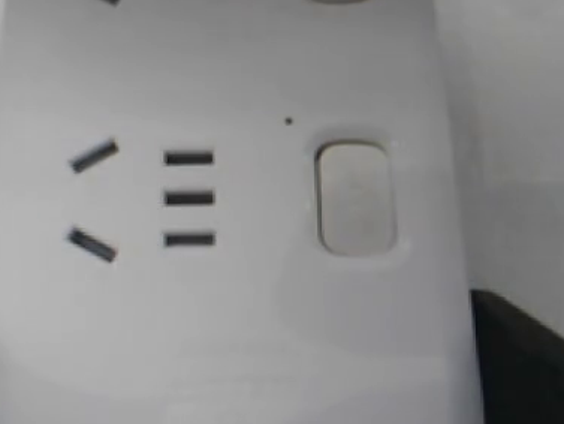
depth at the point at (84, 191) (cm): 10
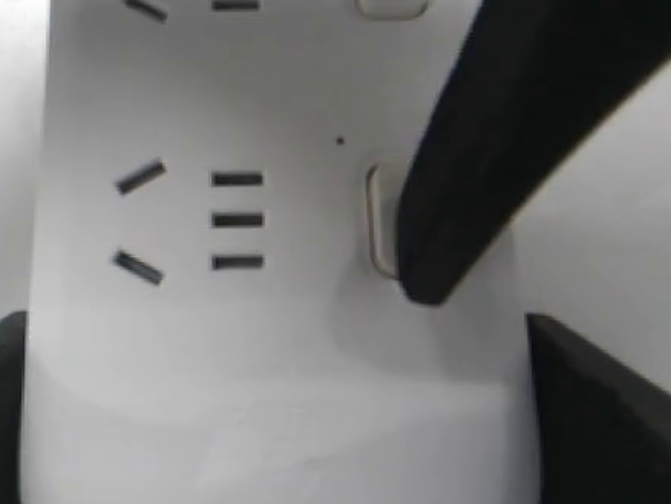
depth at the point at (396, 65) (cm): 11
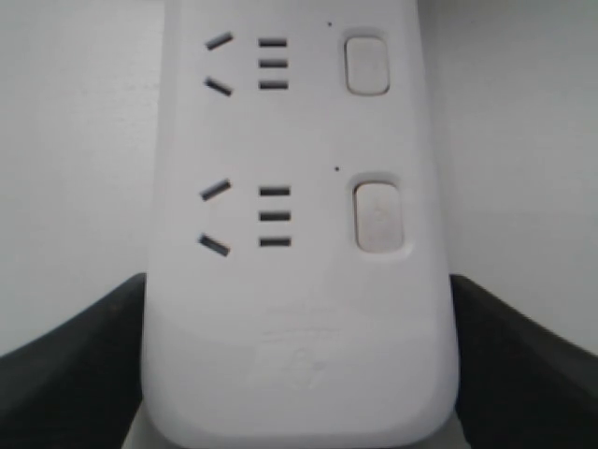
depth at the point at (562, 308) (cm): 14
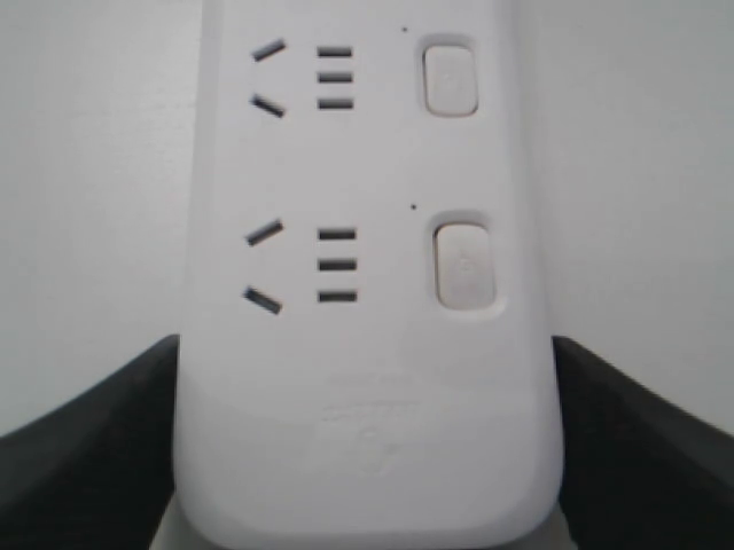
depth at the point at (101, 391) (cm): 9
